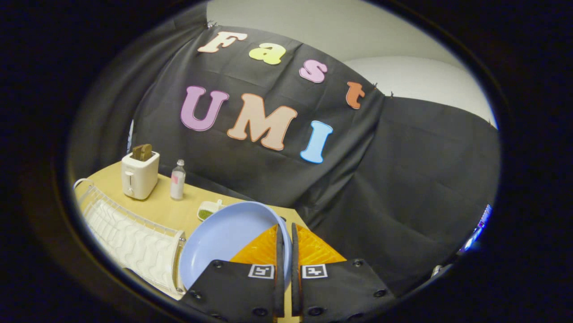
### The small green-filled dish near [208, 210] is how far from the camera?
54.7 cm

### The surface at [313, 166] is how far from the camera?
99.7 cm

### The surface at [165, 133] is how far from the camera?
67.9 cm

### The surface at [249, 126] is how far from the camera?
83.1 cm

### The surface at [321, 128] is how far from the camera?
95.4 cm

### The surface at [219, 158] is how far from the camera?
82.8 cm

